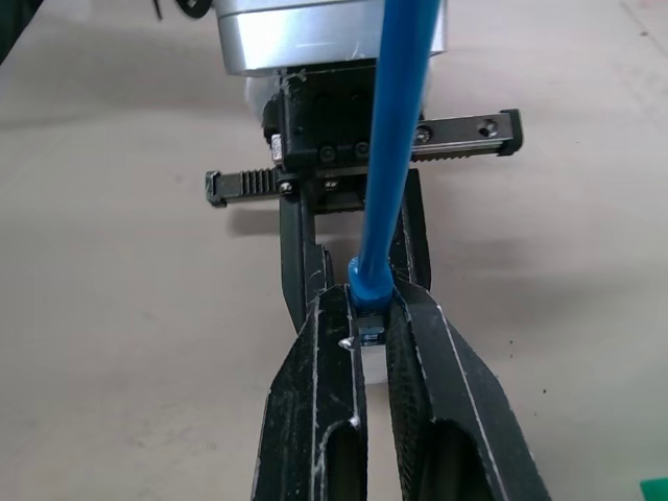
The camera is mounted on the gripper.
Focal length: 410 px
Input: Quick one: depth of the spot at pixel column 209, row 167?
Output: It's roughly 17.7 centimetres from the lens.
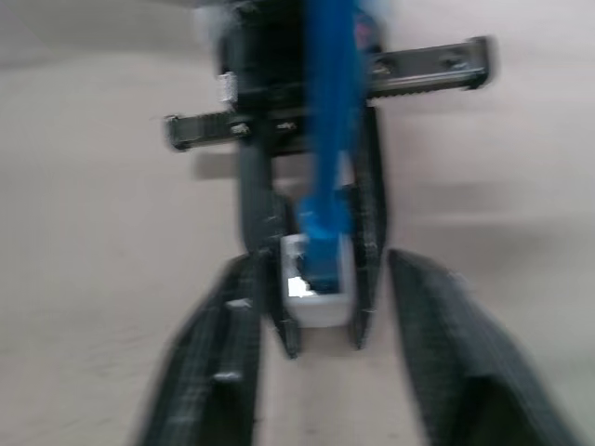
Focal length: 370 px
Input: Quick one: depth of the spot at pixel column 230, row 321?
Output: It's roughly 7.1 centimetres from the lens.
